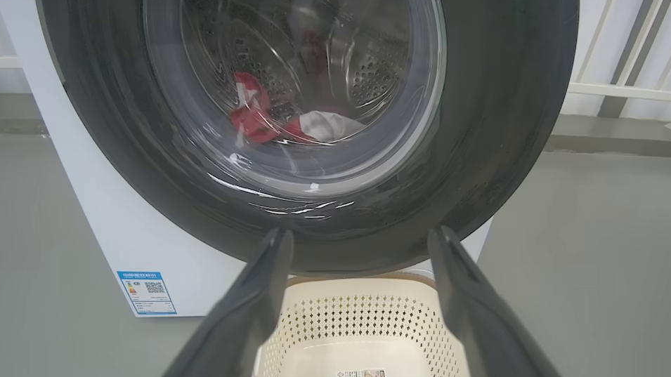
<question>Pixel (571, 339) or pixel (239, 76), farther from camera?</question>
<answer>Pixel (571, 339)</answer>
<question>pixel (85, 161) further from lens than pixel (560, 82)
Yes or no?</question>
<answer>Yes</answer>
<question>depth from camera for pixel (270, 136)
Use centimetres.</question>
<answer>51.0 centimeters</answer>
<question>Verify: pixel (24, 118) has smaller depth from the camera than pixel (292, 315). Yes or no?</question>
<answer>No</answer>
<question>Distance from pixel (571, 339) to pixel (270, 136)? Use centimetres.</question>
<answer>64.4 centimeters</answer>
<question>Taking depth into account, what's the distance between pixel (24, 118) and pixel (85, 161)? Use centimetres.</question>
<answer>108.9 centimeters</answer>
